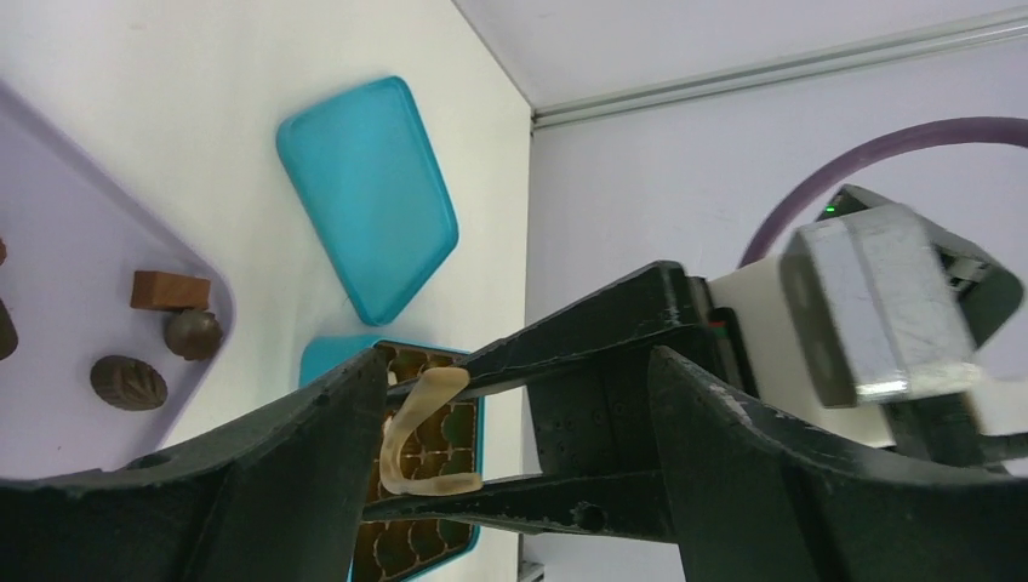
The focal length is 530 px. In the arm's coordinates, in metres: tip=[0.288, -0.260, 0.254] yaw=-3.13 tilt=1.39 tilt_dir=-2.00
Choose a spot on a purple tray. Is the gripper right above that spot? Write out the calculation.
Purple tray: at (80, 235)
Going straight down, the gripper lands at: (515, 358)
Gap right in the picture ≈ 0.002 m
Gap up in the picture ≈ 0.072 m
Picture right, in the arm's axes = (cos(yaw), sin(yaw)) = (cos(-3.13), sin(-3.13)) = (-1.000, -0.012)
Picture up, in the arm's axes = (-sin(yaw), cos(yaw)) = (0.012, -1.000)
Move = gap right × picture right + gap up × picture up = 0.002 × (-1.000, -0.012) + 0.072 × (0.012, -1.000) = (-0.001, -0.072) m
Goal = tip + move = (0.288, -0.260) + (-0.001, -0.072) = (0.287, -0.332) m
Length of the move = √((-0.001)² + (-0.072)²) = 0.072 m
Lined up (within 0.02 m)? 0.072 ≥ 0.02, so no
